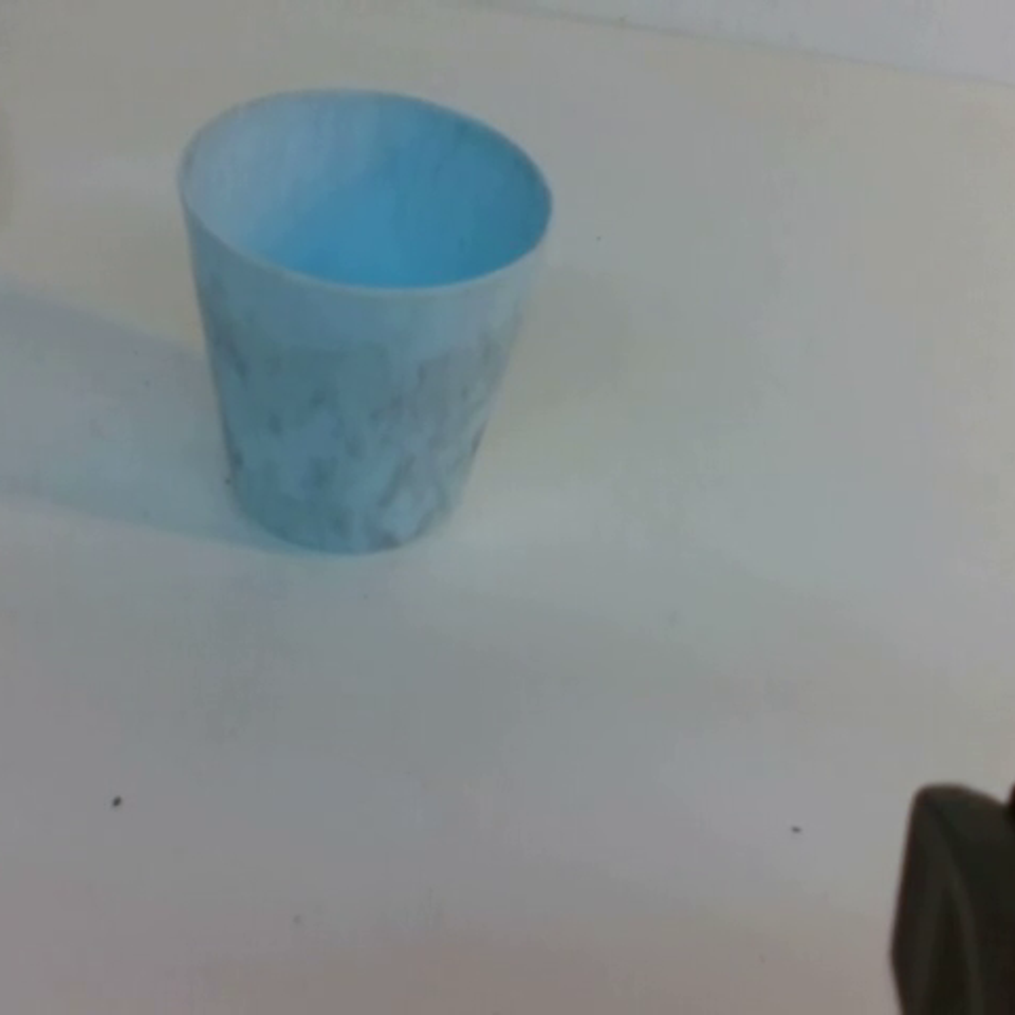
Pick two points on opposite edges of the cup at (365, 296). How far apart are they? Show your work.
True span ≈ 10.9 cm
Edge pixels: (365, 91), (365, 552)
Span in pixels = 552 - 91 = 461 px
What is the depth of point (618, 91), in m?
0.51
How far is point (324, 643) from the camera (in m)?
0.30
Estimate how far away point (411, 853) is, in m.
0.27
